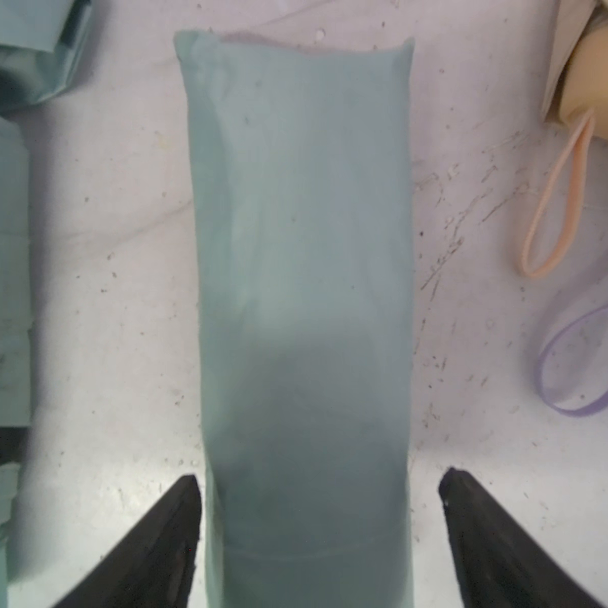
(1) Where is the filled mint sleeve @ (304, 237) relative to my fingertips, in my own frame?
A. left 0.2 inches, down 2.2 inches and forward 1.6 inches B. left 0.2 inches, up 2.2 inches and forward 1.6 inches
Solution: B.
